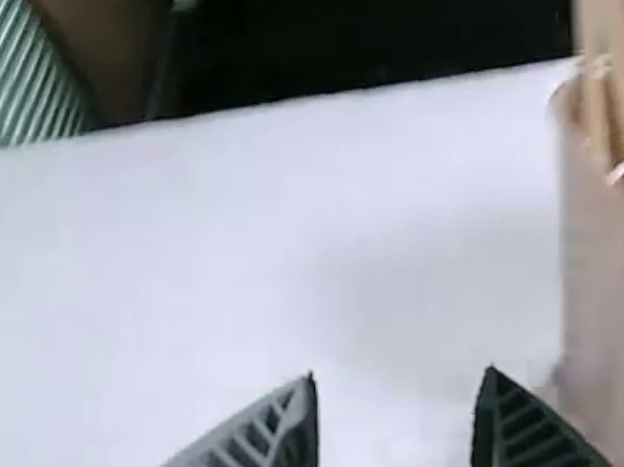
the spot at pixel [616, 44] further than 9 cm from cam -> yep
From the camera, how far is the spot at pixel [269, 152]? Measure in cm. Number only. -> 45.5
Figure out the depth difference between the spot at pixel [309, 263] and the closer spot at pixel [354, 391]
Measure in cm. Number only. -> 5.2
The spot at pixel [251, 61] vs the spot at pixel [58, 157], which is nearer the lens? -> spot at pixel [58, 157]
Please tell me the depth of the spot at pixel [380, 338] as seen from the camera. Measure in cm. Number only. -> 34.7
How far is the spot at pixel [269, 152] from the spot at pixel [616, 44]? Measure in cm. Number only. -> 26.3
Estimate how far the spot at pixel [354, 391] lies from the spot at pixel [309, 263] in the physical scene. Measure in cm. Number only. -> 7.6
